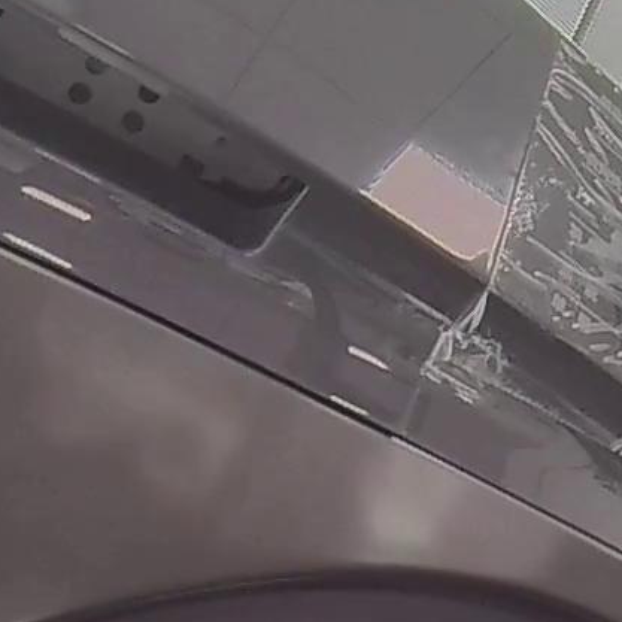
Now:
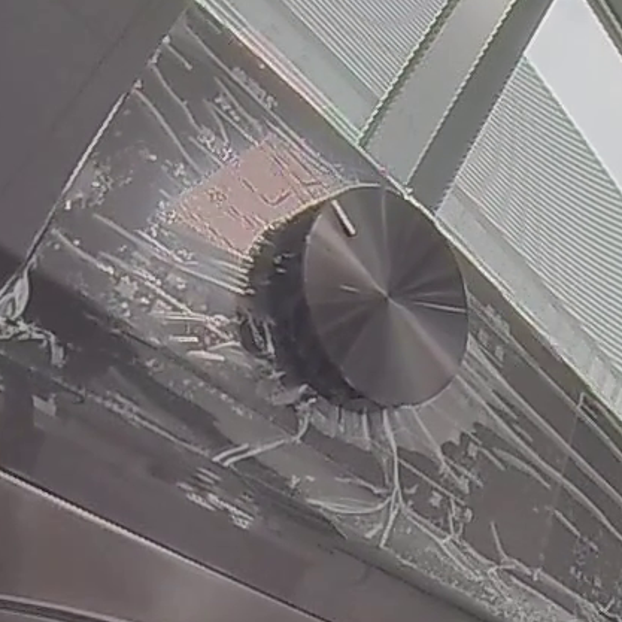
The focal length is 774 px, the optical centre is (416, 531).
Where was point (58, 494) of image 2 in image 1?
[499, 489]
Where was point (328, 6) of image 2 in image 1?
out of view
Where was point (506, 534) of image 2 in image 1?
out of view
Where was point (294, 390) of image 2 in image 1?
out of view
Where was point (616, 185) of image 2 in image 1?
out of view
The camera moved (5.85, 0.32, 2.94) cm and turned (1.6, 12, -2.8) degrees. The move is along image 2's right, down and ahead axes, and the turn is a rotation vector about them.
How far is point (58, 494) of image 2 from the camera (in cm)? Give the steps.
Match in image 1: (499, 489)
Lens distortion: too large to triangulate
Estimated depth ~ 15.8 cm
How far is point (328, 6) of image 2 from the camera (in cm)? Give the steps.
Match in image 1: out of view, so can't triangulate
Estimated depth ~ 100.1 cm
